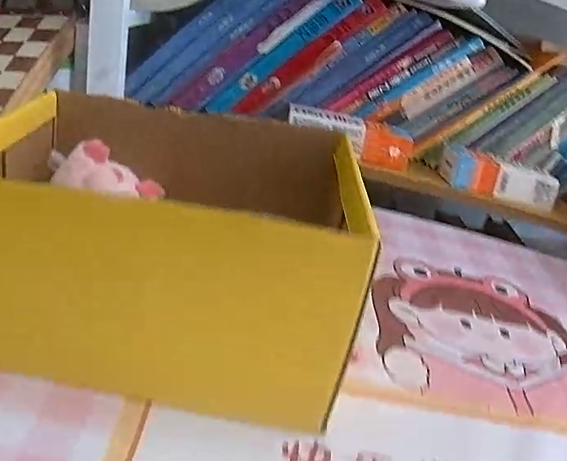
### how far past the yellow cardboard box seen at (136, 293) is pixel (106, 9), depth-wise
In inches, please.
13

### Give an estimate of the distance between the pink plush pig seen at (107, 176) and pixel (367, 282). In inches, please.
9

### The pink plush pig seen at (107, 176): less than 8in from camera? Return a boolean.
false

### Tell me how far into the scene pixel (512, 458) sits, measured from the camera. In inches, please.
13

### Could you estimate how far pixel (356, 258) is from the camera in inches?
11

